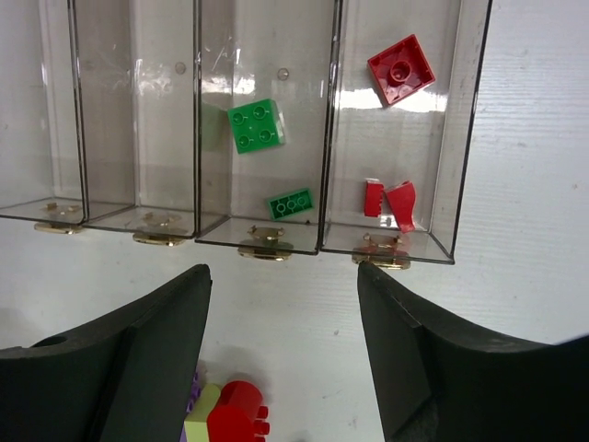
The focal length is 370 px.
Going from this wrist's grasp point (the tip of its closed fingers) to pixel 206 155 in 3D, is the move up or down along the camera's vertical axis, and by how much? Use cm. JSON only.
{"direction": "up", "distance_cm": 6.3}

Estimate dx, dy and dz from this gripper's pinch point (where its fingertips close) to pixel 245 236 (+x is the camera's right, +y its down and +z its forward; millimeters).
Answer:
(-29, -11, 98)

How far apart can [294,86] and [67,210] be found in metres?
0.19

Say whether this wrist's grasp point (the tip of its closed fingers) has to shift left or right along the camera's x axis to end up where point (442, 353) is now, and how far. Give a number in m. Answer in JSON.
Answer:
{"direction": "right", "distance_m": 0.031}

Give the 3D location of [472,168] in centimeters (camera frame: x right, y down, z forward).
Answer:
(12.5, -3.9, 25.7)

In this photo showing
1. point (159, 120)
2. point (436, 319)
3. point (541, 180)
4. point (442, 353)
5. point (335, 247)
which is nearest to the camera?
point (442, 353)

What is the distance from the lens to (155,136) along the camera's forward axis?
0.29 meters

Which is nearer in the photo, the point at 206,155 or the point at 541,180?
the point at 206,155

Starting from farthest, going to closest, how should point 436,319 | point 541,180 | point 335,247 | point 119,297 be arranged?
point 119,297
point 541,180
point 335,247
point 436,319

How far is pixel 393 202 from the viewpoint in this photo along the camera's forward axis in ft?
0.83

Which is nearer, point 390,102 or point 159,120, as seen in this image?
point 390,102

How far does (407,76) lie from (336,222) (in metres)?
0.11

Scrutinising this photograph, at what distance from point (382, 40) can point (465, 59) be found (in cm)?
5.7

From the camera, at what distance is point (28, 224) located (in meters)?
0.32

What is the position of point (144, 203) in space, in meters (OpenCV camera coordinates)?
(-0.127, -0.016, 0.301)

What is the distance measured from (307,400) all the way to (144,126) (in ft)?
0.88

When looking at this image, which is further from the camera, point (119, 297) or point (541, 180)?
point (119, 297)

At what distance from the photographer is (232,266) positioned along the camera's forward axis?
0.30m

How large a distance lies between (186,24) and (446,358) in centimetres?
28.4

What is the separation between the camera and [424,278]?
0.917 ft

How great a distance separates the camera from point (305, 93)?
0.860 ft

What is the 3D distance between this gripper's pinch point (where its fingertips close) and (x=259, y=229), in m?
0.11

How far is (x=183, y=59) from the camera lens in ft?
0.89

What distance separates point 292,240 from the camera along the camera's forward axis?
0.802 feet

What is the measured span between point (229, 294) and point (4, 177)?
0.22 meters

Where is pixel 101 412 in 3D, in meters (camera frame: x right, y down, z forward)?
(-0.036, 0.035, 0.067)

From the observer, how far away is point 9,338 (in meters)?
0.35
